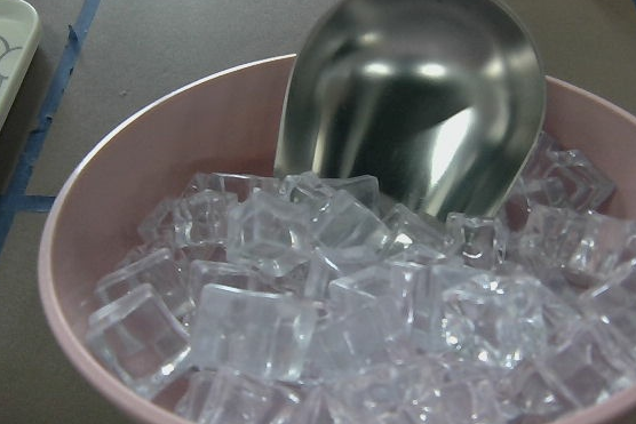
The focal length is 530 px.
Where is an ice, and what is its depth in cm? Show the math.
Position in the image: (135, 336)
Endpoints: (109, 303), (170, 381)
Size in the image = √((170 - 109)² + (381 - 303)²) = 99 px
Real size ≈ 3.3 cm
Depth = focal length × real size / size in the image = 530 × 3.3 / 99 = 17.7 cm
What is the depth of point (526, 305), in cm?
16.4
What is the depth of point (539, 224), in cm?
20.0
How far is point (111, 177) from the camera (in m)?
0.201
